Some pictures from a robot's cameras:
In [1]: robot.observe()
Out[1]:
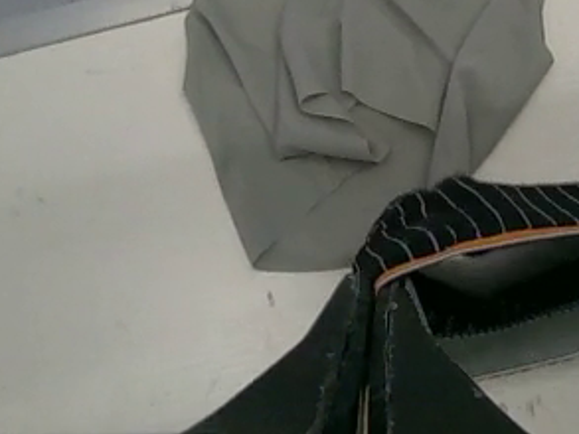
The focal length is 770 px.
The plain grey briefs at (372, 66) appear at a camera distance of 383 millimeters.
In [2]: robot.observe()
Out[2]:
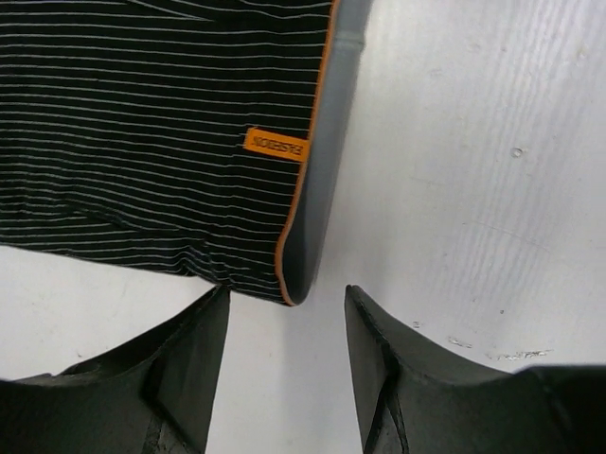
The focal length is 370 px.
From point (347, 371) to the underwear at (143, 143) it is 163 millimeters.
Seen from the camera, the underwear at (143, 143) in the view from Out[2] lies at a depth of 189 millimeters.
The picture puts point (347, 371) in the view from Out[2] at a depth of 203 millimeters.
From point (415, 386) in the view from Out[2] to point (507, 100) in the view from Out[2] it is 130 millimeters.
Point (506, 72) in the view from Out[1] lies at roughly 376 millimeters from the camera.
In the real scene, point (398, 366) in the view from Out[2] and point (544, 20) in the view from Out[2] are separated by 140 millimeters, point to point.
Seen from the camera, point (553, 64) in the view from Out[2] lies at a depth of 138 millimeters.
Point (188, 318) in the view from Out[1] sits 383 millimeters from the camera.
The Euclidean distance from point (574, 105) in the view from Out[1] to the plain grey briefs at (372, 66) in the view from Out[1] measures 106 millimeters.
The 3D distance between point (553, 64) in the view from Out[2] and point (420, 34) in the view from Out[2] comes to 51 millimeters.
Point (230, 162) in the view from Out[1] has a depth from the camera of 391 millimeters.
